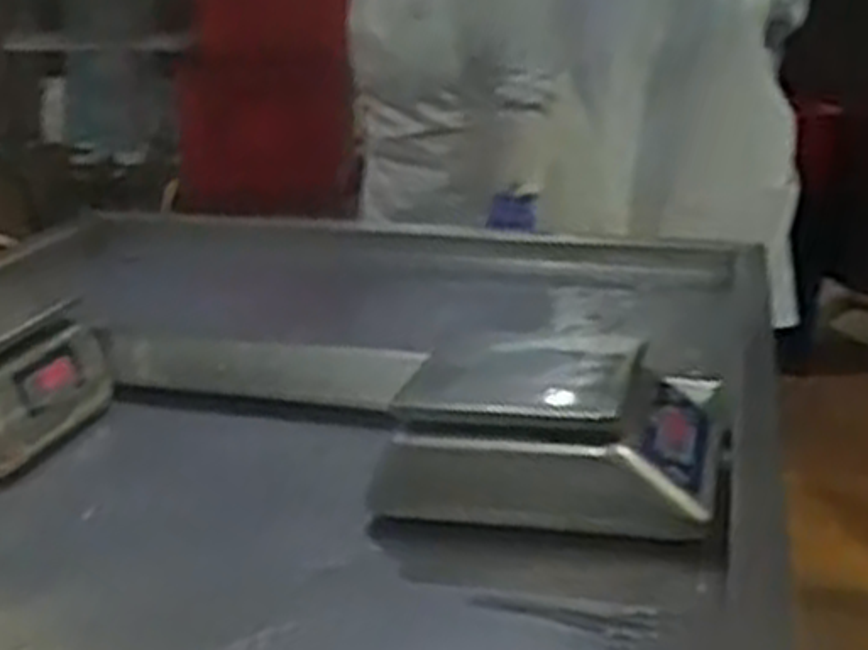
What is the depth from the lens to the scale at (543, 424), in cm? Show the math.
Opposite edges: (391, 408), (721, 436)
Physical size across the line of sight ≈ 30.1 cm
Size in the image = √((721 - 391)² + (436 - 408)²) = 331 px
Focal length ≈ 1360 px
Distance from the camera = focal length × physical size / size in the image = 1360 × 30.1 / 331 = 123.7 cm
